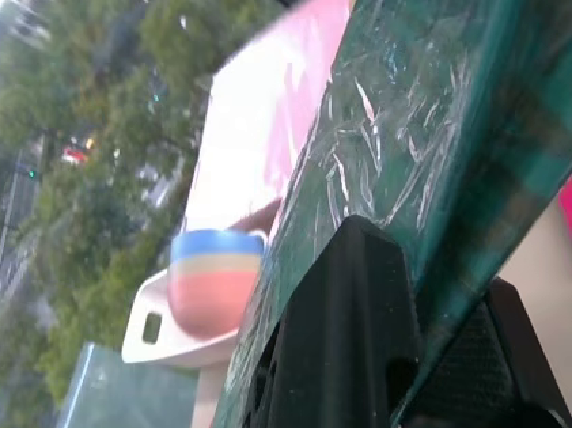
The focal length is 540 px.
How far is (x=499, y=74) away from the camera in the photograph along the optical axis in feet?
0.273

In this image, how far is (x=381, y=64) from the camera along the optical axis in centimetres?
13.8

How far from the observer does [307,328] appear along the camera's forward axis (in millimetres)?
72

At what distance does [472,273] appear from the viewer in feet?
0.249

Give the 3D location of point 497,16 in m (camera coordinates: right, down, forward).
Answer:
(0.034, -0.032, 0.082)

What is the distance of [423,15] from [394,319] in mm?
79

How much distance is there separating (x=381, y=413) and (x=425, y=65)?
7.4 centimetres

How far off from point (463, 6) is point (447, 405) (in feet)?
0.232

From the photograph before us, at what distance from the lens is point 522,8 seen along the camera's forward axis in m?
0.080

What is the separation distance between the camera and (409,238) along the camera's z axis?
0.084m

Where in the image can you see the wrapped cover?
(477, 162)

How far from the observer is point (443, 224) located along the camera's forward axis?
0.257 feet

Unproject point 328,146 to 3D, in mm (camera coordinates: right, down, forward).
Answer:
(13, -20, 160)

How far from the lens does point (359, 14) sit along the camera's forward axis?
0.540 ft

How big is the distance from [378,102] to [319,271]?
0.069 m
